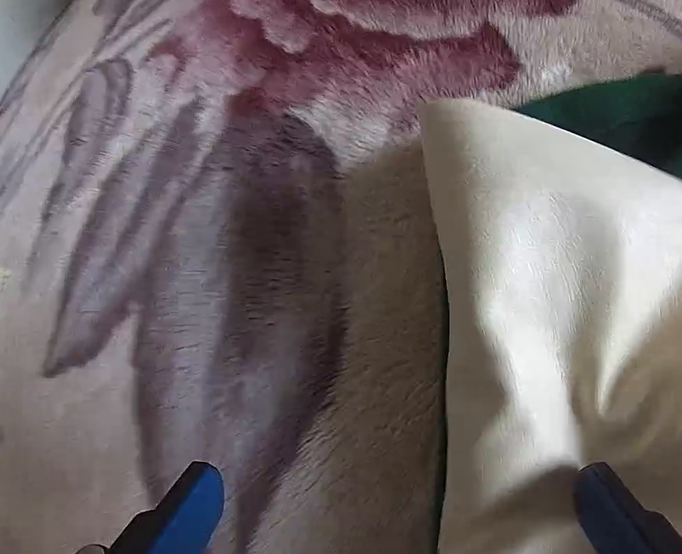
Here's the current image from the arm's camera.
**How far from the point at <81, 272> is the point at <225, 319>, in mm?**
approx. 134mm

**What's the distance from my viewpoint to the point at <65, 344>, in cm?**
approx. 23cm

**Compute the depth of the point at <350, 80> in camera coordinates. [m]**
approx. 0.23m

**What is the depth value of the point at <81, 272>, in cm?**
approx. 25cm

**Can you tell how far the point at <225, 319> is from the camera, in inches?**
approx. 8in

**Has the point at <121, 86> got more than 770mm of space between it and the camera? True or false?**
false

